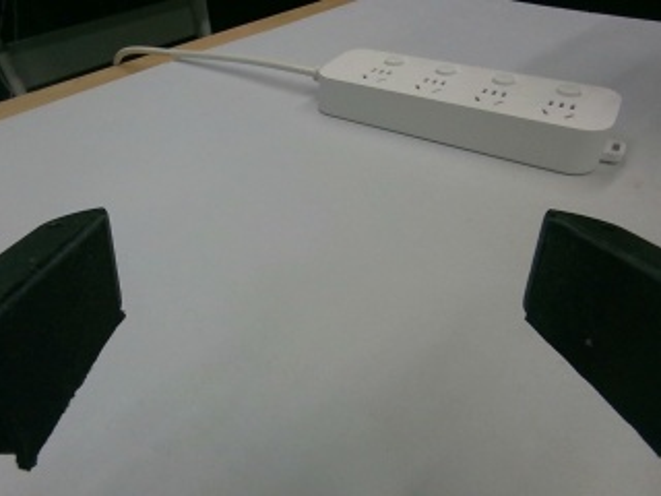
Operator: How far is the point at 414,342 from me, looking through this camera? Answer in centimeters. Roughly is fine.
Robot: The point at 414,342 sits about 20 cm away.
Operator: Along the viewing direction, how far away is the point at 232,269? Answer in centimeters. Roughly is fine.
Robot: Close to 23 cm.
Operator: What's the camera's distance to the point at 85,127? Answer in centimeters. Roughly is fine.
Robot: Estimated at 36 cm.
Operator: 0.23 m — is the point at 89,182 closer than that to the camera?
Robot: No.
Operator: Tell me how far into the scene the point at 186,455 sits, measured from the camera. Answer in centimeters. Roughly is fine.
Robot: It's 16 cm away.
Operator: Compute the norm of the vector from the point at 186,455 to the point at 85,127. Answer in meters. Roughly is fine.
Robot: Approximately 0.31 m.
